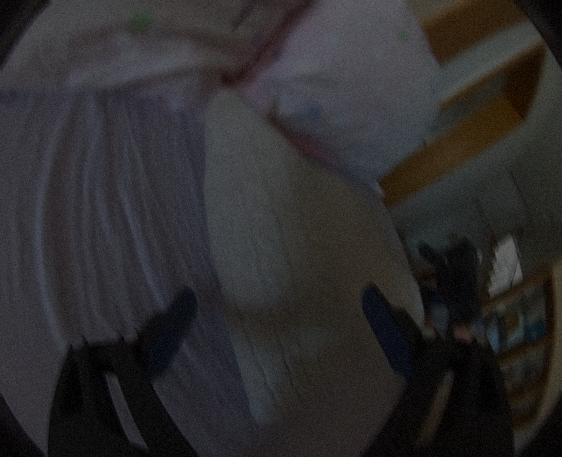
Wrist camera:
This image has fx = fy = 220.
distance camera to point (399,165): 156 cm
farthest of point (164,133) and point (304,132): Point (304,132)
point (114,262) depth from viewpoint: 9 cm
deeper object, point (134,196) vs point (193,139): Point (193,139)
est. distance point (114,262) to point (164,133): 12 cm
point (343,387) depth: 16 cm
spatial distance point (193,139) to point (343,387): 27 cm
